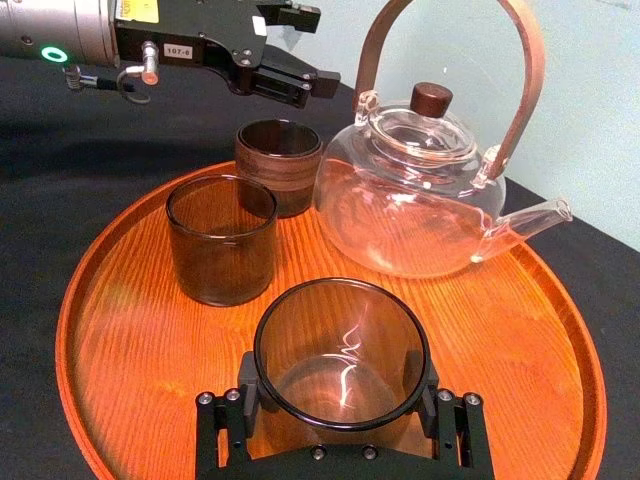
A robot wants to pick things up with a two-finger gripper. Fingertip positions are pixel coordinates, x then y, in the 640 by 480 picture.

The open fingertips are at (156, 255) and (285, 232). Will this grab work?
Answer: Yes

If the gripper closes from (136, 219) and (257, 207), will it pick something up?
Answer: No

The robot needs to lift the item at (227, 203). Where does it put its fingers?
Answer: [[153, 243], [291, 238]]

